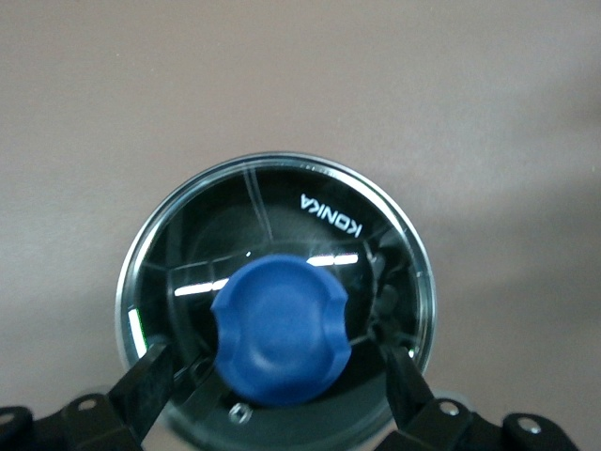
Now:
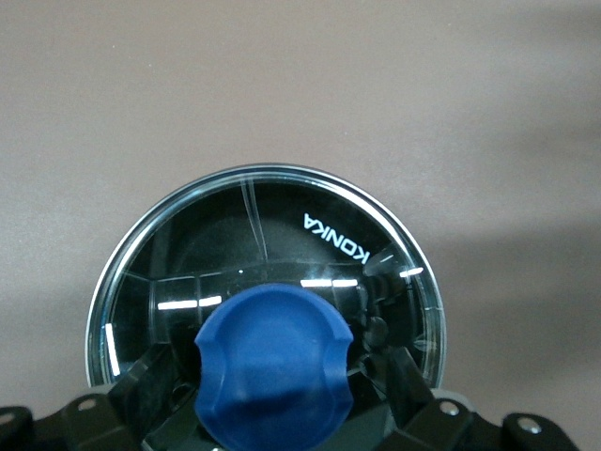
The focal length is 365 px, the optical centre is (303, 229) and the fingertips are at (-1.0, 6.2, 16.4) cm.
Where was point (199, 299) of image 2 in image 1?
[213, 282]
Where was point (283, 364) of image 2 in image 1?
[288, 323]
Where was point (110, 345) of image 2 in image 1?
[137, 327]
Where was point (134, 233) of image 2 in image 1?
[151, 223]
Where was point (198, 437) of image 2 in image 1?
[222, 407]
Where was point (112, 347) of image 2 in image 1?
[138, 328]
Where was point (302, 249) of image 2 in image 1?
[302, 228]
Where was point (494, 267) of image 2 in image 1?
[487, 237]
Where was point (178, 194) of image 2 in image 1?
[187, 186]
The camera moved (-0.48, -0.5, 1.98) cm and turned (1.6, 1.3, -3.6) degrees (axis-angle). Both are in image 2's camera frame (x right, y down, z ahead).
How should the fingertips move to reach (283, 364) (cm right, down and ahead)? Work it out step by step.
In image 1: (288, 323)
Lens distortion: small
Corrected for the turn = (288, 323) rotated by (-1.6, -1.3, 3.6) degrees = (273, 333)
Disparity in y = 333 − 364 = -31 px
Pixels from centre = 333 − 229 = 104 px
Depth = (focal length × move down − pixels from centre × move ahead) / disparity = (365 × (-0.5) − 104 × 1.98) / (-31) = (-182.5 − 205.92) / (-31) = -388.42 / (-31) = 12.5 cm
Right of the camera = (x − centre x) × depth / focal length = (283 − 303) × 12.5 / 365 = -0.7 cm
Down from the camera = (y − centre y) × depth / focal length = (364 − 229) × 12.5 / 365 = 4.6 cm
From the fingertips = (right, down, depth) − fingertips = (-0.7, 4.6, 12.5) − (-1.0, 6.2, 16.4) = (0.3, -1.6, -3.9) cm
Between the fingers? no
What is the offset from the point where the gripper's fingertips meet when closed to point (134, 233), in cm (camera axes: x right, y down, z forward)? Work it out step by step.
In image 1: (151, 223)
Lens distortion: small
Corrected for the turn = (151, 223) rotated by (-1.6, -1.3, 3.6) degrees = (142, 223)
Disparity in y = 223 − 233 = -10 px
Pixels from centre = 223 − 229 = -6 px
Depth = (focal length × move down − pixels from centre × move ahead) / disparity = (365 × (-0.5) − (-6) × 1.98) / (-10) = (-182.5 − (-11.88)) / (-10) = -170.62 / (-10) = 17.1 cm
Right of the camera = (x − centre x) × depth / focal length = (134 − 303) × 17.1 / 365 = -7.9 cm
Down from the camera = (y − centre y) × depth / focal length = (233 − 229) × 17.1 / 365 = 0.2 cm
From the fingertips = (right, down, depth) − fingertips = (-7.9, 0.2, 17.1) − (-1.0, 6.2, 16.4) = (-6.9, -6.0, 0.7) cm
Between the fingers? no
